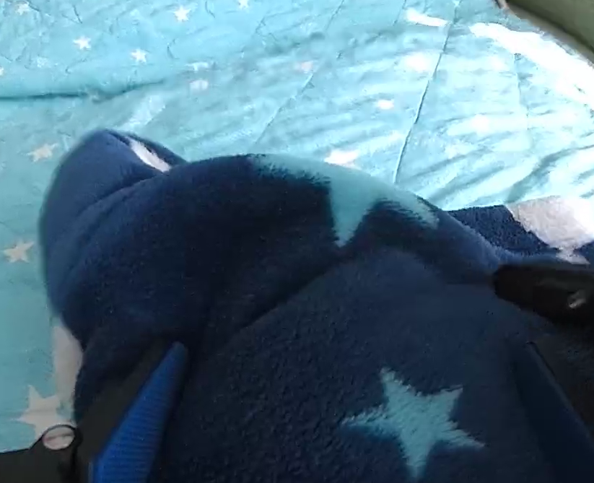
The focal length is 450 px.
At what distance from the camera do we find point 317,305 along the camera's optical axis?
0.105 meters

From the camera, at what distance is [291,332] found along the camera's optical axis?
0.101m

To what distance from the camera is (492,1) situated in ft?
2.270

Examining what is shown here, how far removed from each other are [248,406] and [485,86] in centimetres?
37.9

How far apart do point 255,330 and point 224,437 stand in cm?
2.7

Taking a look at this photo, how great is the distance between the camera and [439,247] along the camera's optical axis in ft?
0.437

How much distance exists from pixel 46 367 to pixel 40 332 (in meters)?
0.020

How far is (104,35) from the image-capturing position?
0.483 metres

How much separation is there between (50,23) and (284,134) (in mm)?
435

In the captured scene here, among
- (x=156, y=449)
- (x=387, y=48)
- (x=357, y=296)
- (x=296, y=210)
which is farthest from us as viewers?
(x=387, y=48)

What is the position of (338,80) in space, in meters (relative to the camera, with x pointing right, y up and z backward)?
(0.032, 0.131, -0.343)

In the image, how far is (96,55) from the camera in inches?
18.64

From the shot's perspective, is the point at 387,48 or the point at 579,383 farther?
the point at 387,48

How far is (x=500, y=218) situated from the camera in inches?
6.84

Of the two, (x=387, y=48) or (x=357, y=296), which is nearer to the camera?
(x=357, y=296)

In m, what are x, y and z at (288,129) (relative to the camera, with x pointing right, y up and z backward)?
(-0.007, 0.074, -0.287)

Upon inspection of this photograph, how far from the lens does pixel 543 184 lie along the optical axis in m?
0.244

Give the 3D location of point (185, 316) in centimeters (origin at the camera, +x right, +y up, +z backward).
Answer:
(-2.9, -1.9, -11.1)

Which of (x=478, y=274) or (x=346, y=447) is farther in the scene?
(x=478, y=274)

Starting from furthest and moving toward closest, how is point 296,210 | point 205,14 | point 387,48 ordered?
1. point 205,14
2. point 387,48
3. point 296,210

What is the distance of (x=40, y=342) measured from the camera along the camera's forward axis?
0.183 m

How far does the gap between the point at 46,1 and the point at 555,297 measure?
26.31 inches

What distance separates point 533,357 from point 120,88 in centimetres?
50.3
